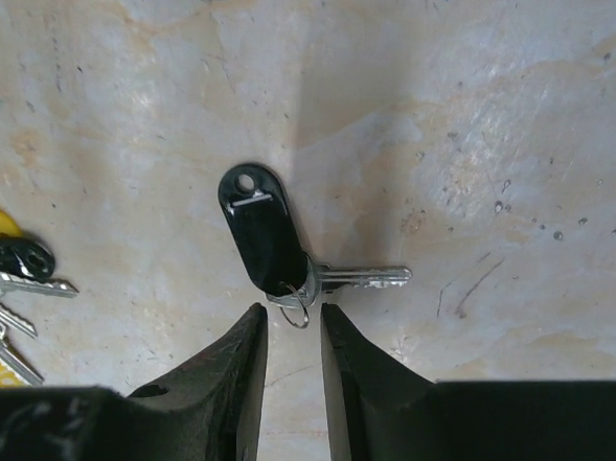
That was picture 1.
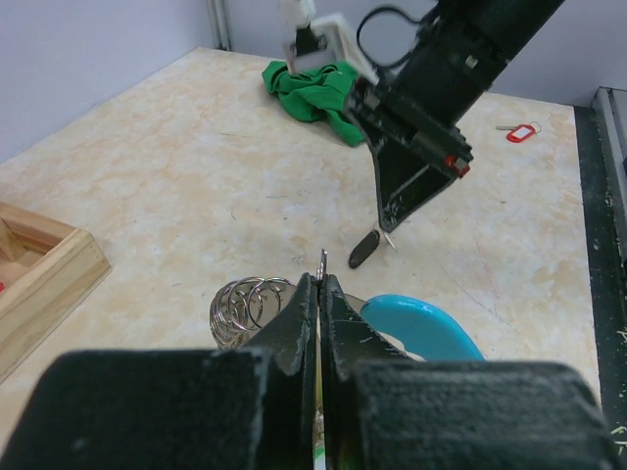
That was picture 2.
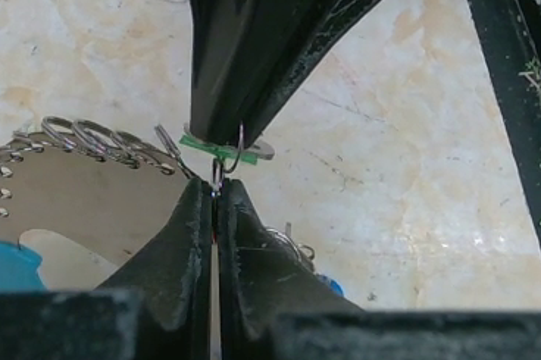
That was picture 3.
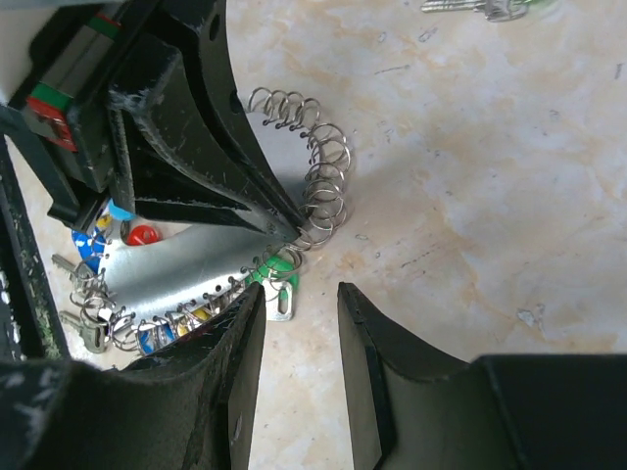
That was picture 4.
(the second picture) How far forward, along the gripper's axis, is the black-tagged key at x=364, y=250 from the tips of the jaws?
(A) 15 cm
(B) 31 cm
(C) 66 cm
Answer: A
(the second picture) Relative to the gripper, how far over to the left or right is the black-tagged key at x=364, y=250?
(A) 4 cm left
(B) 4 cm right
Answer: B
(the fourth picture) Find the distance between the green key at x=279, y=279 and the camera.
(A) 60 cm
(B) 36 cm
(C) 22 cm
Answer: C
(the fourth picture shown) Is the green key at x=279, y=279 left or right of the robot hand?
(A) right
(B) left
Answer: B
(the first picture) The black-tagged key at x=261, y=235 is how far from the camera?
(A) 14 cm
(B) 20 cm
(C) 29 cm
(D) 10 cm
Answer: A
